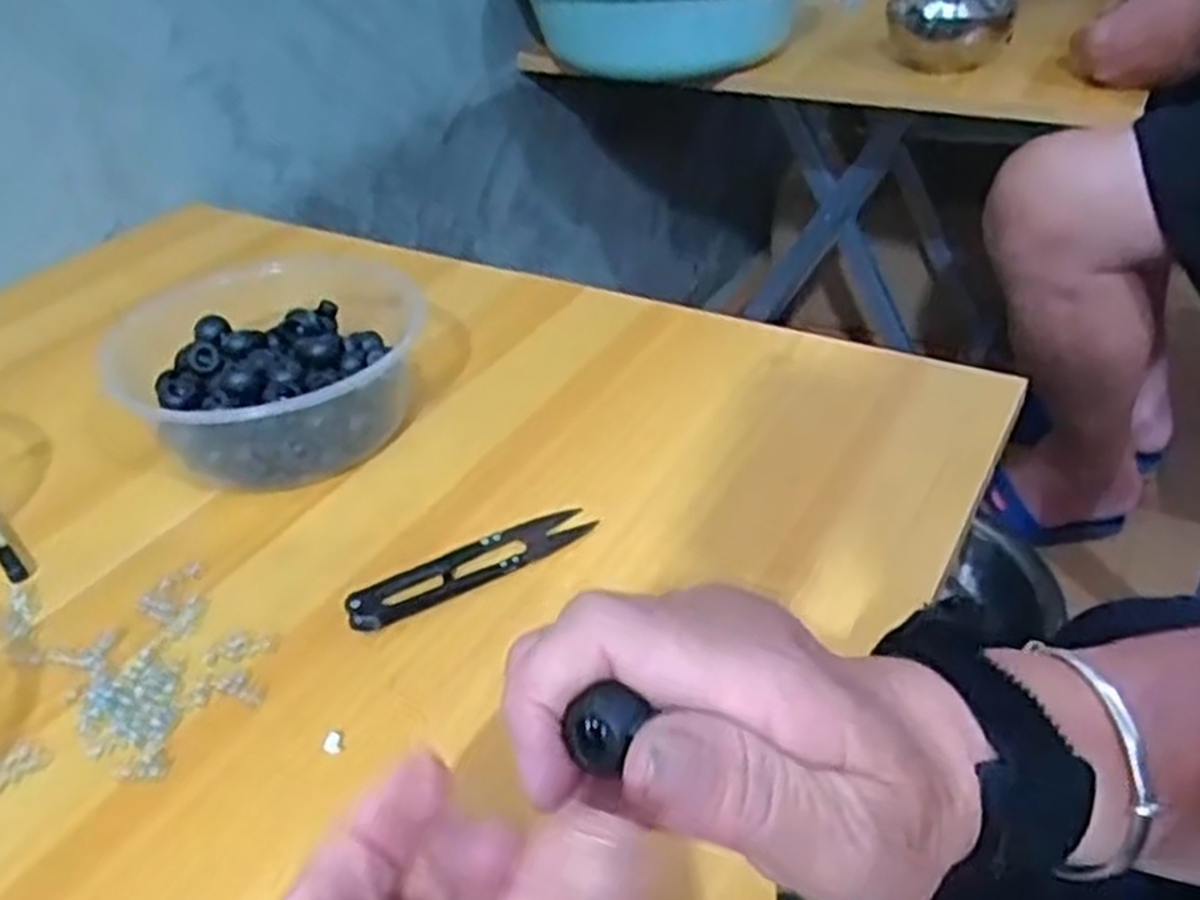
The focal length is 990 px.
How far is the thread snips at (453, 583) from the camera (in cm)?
38.1
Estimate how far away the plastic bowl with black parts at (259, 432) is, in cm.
46.0
